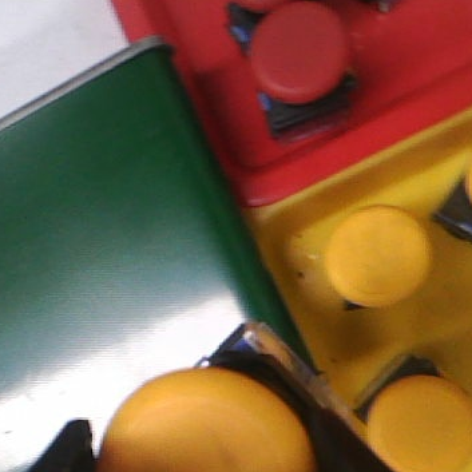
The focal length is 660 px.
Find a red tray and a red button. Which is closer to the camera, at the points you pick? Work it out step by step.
Red tray: pixel (455, 44), depth: about 31.0 cm
Red button: pixel (300, 44), depth: about 24.7 cm
Compare the depths: 24.7 < 31.0
Closer to the camera: red button
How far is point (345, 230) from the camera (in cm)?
24.3
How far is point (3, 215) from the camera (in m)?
0.274
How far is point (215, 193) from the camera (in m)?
0.263
